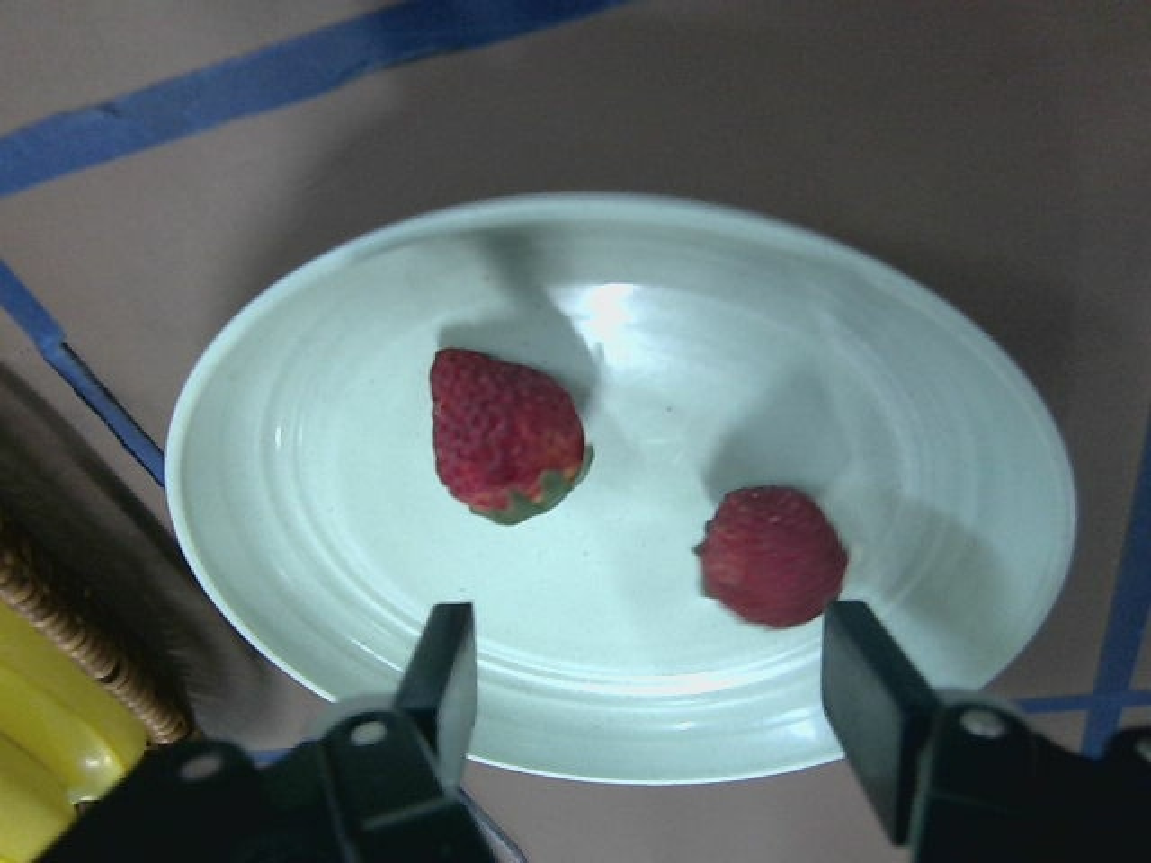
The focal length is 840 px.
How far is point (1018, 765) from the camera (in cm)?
10.2
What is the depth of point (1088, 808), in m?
0.089
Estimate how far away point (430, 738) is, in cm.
11.7
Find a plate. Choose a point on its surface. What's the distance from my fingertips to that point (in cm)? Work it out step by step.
Where the fingertips would meet: pixel (649, 633), depth ≈ 15.9 cm
Plate: pixel (934, 448), depth ≈ 17.3 cm
Forward = object depth − fingertip depth = 17.3 − 15.9 = 1.4 cm
Right of the fingertips ≈ 6.0 cm
Down from the fingertips ≈ -3.5 cm
Total distance = √(forward² + right² + down²) = √(1.4² + 6.0² + (-3.5)²) = 7.1 cm
